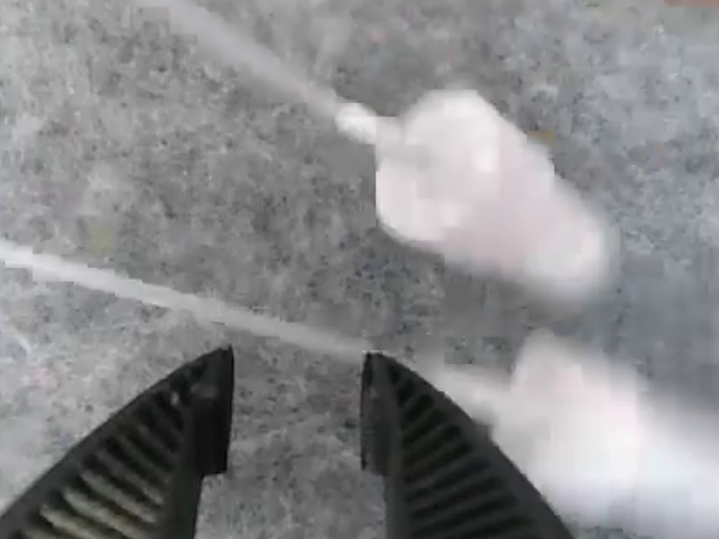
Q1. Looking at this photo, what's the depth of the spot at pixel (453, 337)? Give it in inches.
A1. 5.6 in

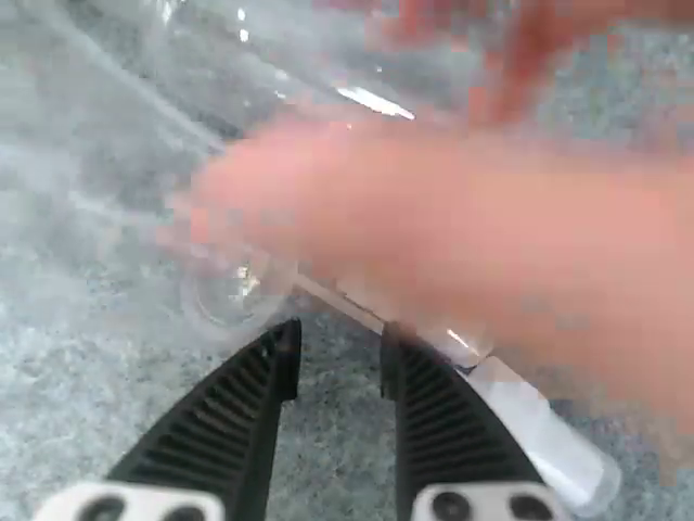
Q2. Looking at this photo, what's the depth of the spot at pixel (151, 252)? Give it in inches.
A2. 5.3 in

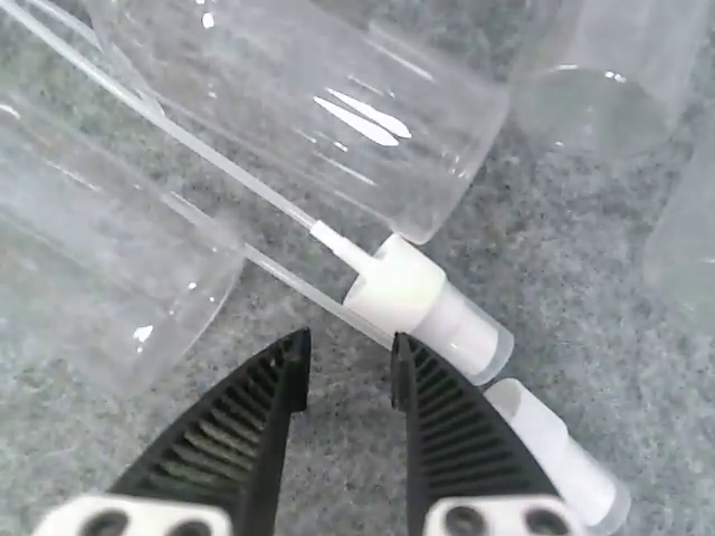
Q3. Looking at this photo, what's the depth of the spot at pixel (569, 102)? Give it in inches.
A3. 5.9 in

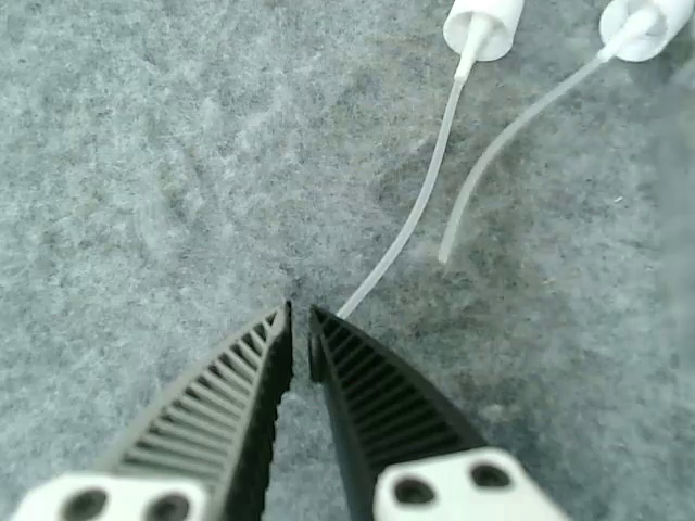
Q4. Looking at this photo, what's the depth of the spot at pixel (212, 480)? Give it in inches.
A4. 3.1 in

